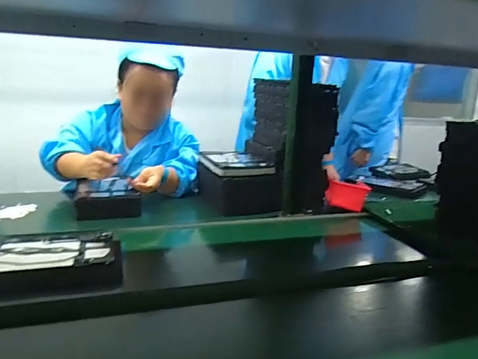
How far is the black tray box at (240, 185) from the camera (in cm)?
117.2
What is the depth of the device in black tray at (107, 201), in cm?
108.5
